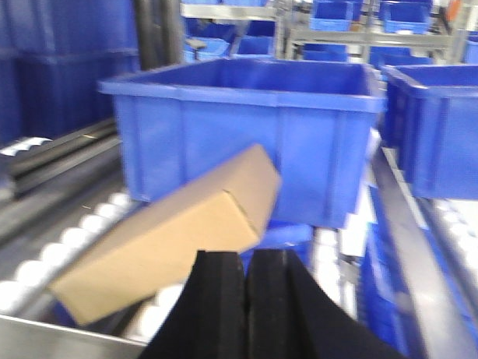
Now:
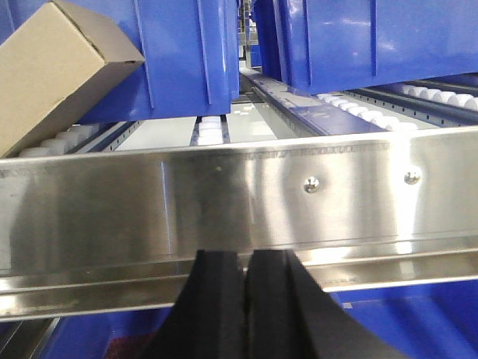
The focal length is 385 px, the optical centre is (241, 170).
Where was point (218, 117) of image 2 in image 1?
[332, 224]
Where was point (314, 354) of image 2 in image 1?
on the gripper
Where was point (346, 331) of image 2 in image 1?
on the gripper
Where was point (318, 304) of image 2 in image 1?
on the gripper
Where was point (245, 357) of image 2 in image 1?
on the gripper
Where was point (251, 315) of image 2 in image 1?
on the gripper
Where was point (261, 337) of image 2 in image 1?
on the gripper
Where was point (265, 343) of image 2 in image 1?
on the gripper
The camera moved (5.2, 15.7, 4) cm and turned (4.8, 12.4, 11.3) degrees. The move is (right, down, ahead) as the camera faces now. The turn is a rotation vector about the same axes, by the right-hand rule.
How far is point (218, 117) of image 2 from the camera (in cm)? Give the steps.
In image 1: (332, 224)
Lens distortion: small
Without the rotation = (332, 224) rotated by (-4.8, -12.4, -11.3) degrees = (260, 245)
Shift in y = 245 − 117 = 128 px
Pixels from centre = 245 − 170 = 75 px
Depth = (focal length × move down − pixels from centre × move ahead) / shift = (385 × 15.7 − 75 × 4) / 128 = (6044.5 − 300) / 128 = 5744.5 / 128 = 44.9 cm
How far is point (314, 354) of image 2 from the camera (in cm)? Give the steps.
In image 1: it moves with the camera, so can't triangulate
Depth by eye ≈ 6.6 cm
